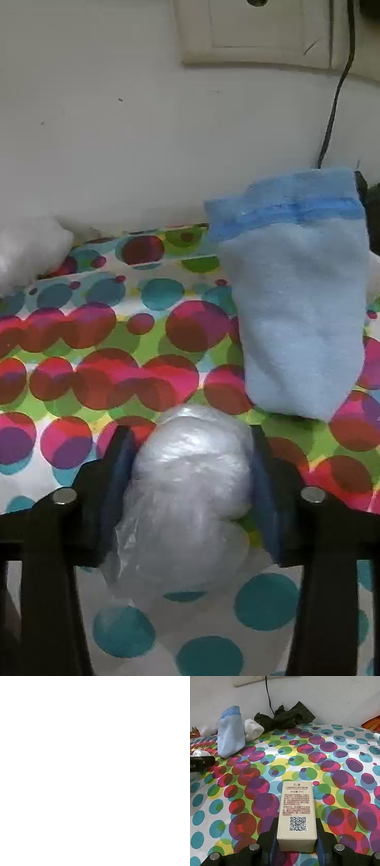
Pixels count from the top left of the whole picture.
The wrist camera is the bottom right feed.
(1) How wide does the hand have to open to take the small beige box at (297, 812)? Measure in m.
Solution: Close to 0.029 m.
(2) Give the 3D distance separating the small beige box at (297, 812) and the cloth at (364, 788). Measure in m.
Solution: It comes to 0.098 m.
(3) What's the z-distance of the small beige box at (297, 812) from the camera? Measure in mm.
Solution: About 106 mm from the camera.
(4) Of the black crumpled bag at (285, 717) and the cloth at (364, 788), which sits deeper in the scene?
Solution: The black crumpled bag is deeper.
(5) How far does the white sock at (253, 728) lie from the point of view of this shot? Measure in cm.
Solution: It's roughly 22.2 cm from the lens.
